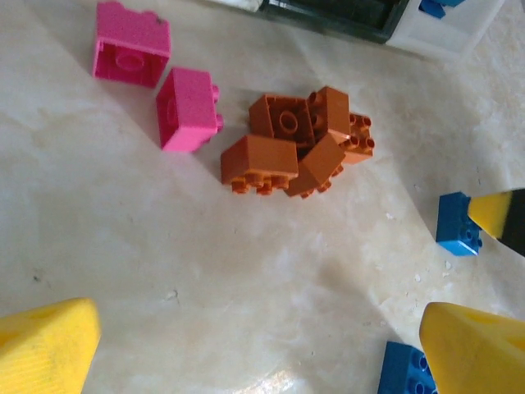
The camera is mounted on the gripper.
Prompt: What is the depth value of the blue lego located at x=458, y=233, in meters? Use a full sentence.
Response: In this image, the depth of the blue lego located at x=458, y=233 is roughly 0.267 m.

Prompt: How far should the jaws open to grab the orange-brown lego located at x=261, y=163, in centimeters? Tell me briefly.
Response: The orange-brown lego located at x=261, y=163 measures 4.4 cm across.

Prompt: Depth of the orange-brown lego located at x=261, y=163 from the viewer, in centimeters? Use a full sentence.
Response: The orange-brown lego located at x=261, y=163 appears at a camera distance of 16.4 cm.

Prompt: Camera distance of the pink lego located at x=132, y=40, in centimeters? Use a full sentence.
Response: The camera is separated from the pink lego located at x=132, y=40 by 14.1 cm.

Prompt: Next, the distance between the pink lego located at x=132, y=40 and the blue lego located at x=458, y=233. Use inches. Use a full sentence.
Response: The pink lego located at x=132, y=40 and the blue lego located at x=458, y=233 sit about 10.8 in from each other.

